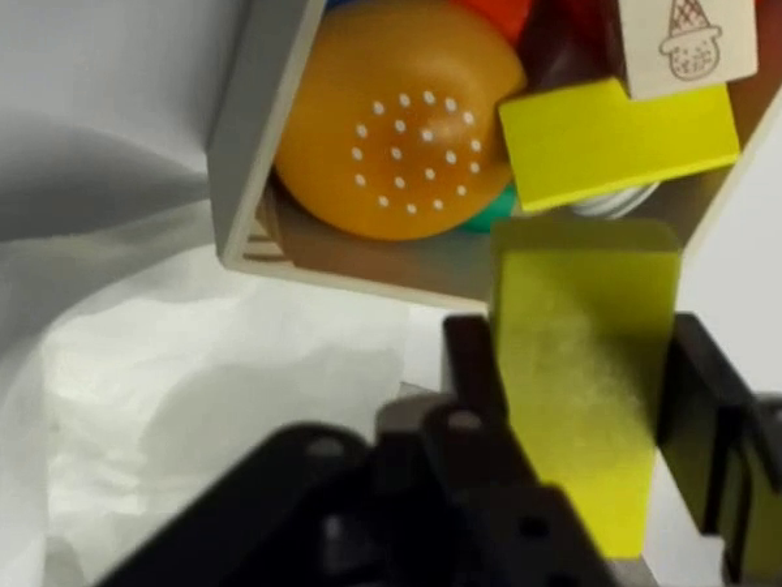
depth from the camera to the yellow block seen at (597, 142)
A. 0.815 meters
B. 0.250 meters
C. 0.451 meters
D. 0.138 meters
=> B.
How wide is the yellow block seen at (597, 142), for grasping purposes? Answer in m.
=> 0.029 meters
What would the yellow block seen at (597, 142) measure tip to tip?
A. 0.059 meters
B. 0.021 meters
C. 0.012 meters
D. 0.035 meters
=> A.
